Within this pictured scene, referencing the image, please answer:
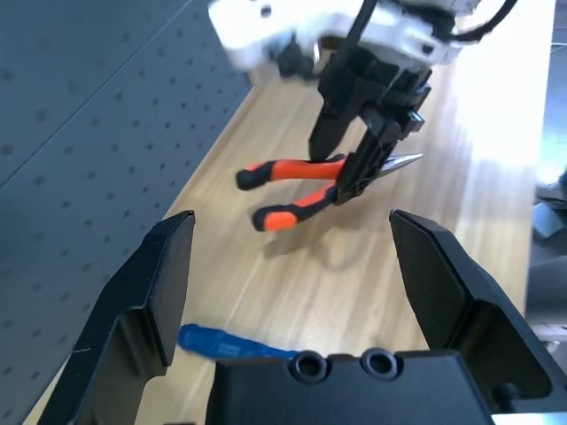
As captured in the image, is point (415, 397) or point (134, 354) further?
point (134, 354)

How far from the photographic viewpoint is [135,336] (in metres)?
0.086

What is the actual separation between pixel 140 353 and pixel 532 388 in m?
0.087

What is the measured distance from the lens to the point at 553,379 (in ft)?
0.213

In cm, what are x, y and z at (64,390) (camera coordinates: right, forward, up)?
(-4.0, 6.4, -3.2)

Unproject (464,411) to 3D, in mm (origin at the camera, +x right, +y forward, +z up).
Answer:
(28, 55, -31)

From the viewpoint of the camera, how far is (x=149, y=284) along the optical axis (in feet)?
0.291

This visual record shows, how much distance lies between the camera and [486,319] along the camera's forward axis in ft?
0.262

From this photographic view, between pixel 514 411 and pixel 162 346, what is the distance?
77 mm

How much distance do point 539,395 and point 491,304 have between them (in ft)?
0.061

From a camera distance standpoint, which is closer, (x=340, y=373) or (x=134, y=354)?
(x=340, y=373)

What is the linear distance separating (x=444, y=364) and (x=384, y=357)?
1.0 cm

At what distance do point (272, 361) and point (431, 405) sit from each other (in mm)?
27

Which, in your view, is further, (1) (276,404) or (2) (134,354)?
(2) (134,354)

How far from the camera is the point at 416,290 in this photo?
11.0cm

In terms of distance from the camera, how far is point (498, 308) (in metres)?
0.077

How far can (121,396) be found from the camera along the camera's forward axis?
78mm

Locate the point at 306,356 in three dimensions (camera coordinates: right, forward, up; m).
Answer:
(0.004, 0.062, -0.025)

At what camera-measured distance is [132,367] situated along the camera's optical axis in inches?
3.35

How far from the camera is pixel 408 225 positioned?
4.59 inches
